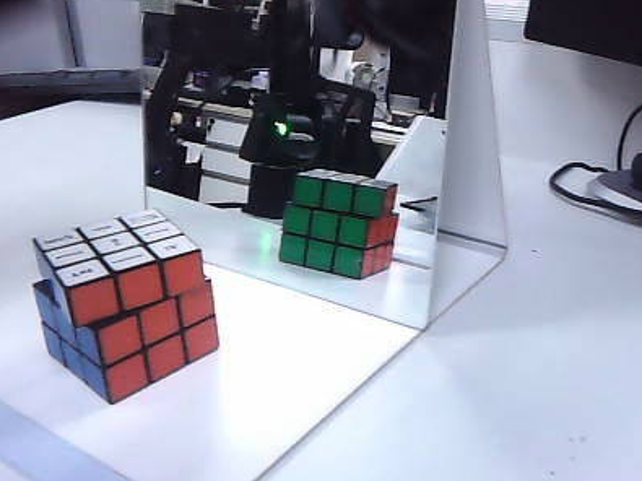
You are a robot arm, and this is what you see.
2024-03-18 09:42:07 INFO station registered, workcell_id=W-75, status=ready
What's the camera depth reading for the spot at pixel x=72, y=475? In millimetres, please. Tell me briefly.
279 mm, roughly.

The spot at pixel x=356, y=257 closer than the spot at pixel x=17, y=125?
Yes

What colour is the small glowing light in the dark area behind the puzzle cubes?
Bright green

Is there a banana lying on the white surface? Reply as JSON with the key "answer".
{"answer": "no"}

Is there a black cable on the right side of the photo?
Yes, a black cable lies on the white surface at the right.

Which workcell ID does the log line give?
W-75

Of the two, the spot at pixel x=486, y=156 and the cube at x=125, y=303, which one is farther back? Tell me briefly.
The spot at pixel x=486, y=156, I'd say.

